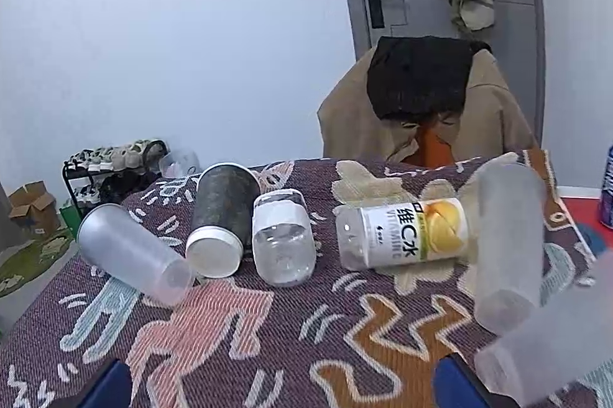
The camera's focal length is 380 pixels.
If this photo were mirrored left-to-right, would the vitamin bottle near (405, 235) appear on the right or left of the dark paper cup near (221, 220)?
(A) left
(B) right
(A) left

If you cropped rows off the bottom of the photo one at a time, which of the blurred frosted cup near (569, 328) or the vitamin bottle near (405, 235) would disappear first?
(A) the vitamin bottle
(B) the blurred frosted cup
(B) the blurred frosted cup

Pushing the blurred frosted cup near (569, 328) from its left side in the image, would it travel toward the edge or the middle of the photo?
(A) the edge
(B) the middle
(A) the edge

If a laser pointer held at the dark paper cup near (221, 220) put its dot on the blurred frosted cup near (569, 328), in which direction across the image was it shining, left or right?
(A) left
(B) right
(B) right

